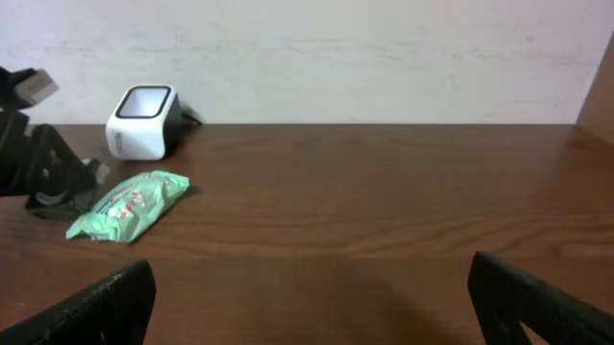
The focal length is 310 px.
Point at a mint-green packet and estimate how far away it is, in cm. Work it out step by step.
Position in the image: (135, 202)
Opposite edges: (111, 189), (145, 229)
Apparent span = sqrt((145 - 111)^2 + (229 - 189)^2) = 52 px
Real span: about 6.1 cm
Distance from the camera = focal length * real span / apparent span = 310 * 6.1 / 52 = 36.4 cm
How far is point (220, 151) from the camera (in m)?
0.511
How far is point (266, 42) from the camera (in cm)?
53.5
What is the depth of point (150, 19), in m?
0.514
